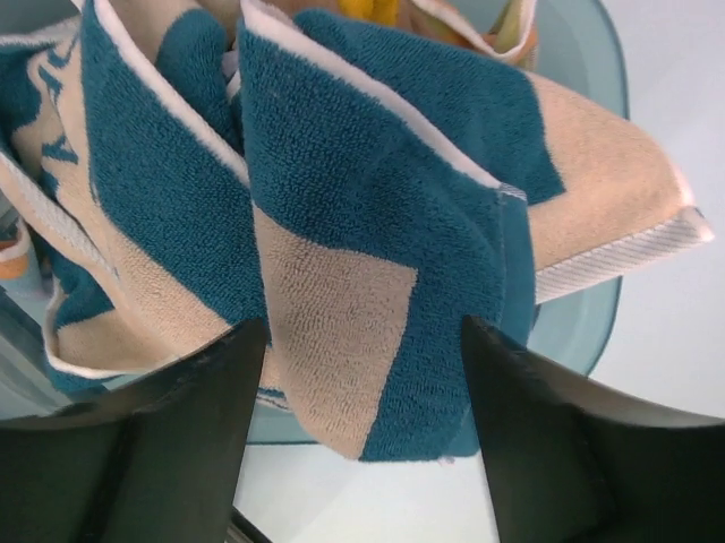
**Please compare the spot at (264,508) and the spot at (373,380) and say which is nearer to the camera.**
spot at (373,380)

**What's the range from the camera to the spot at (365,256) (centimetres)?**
14.8

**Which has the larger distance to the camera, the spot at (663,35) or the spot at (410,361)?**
spot at (663,35)

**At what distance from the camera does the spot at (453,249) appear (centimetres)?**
15.0

